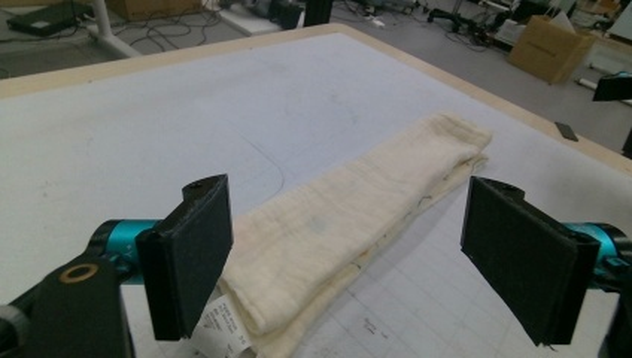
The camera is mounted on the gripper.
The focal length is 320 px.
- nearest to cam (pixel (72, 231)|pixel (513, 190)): Pixel (513, 190)
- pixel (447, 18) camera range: 3.192 metres
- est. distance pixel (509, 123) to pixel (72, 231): 0.476 metres
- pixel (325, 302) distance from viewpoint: 0.194 metres
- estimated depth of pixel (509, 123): 0.423 metres
